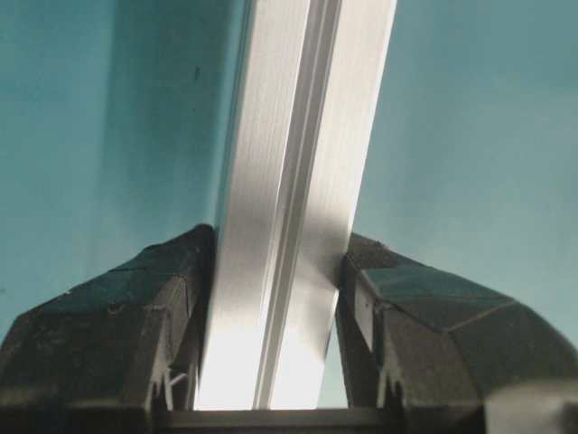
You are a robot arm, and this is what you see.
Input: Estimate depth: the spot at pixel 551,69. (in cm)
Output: The depth is 27.6 cm.
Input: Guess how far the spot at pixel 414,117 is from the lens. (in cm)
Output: Looks like 27.9 cm.
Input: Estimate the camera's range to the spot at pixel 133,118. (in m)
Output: It's about 0.267 m away.
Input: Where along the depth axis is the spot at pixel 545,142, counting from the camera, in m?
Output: 0.285 m.
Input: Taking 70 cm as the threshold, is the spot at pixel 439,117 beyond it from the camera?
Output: No
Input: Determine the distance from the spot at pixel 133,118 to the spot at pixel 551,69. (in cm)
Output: Roughly 20.1 cm.
